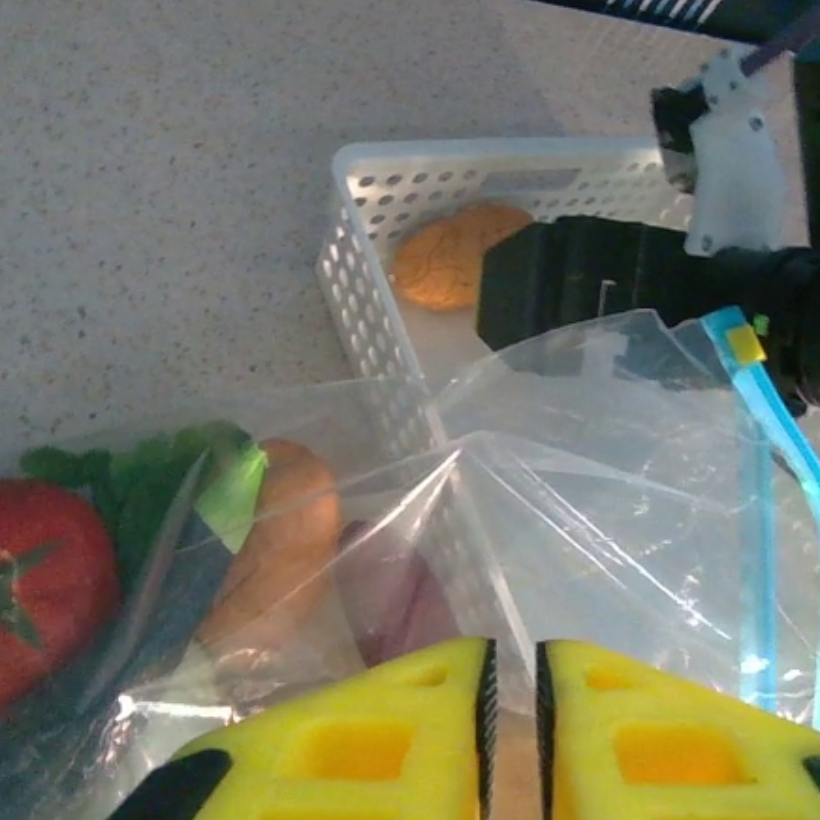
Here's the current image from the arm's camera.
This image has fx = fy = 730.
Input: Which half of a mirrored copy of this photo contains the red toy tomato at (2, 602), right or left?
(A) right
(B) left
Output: (A) right
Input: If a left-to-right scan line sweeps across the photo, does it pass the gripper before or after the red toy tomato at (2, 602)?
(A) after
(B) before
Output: (A) after
